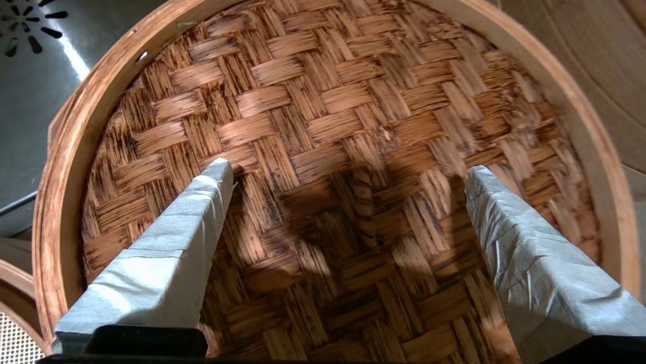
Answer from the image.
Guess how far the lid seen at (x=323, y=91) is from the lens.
16.3 centimetres
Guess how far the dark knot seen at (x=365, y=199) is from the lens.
14.9 centimetres
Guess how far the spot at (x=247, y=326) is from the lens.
13.3 centimetres
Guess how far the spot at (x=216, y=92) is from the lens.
16.0 centimetres
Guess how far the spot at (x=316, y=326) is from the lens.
13.6 centimetres
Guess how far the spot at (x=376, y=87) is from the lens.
16.7 centimetres
